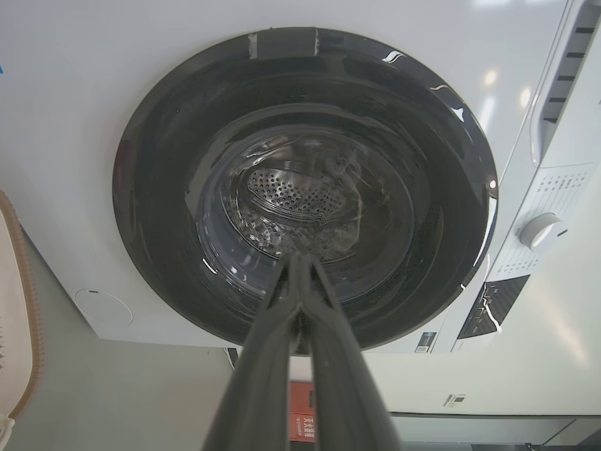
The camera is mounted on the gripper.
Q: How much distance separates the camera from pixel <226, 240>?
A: 47.8 cm
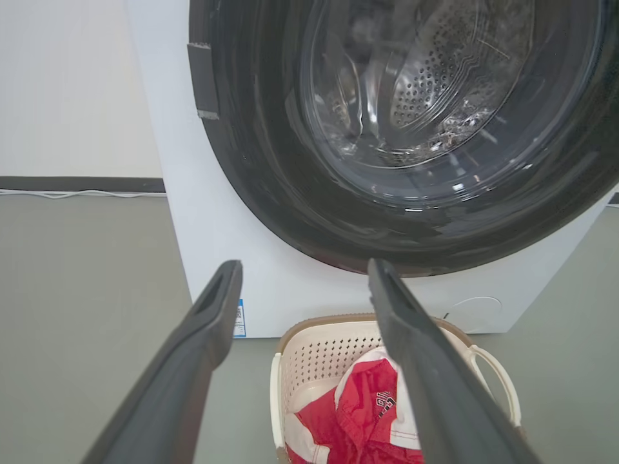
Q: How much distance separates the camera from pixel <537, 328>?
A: 66.9 cm
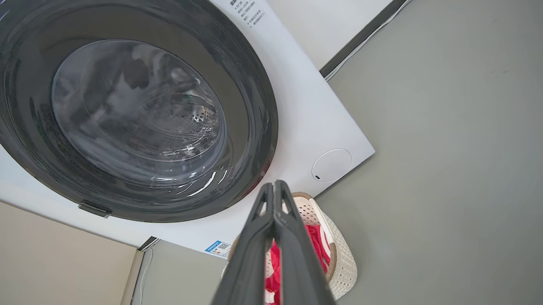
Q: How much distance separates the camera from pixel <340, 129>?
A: 46.2 cm
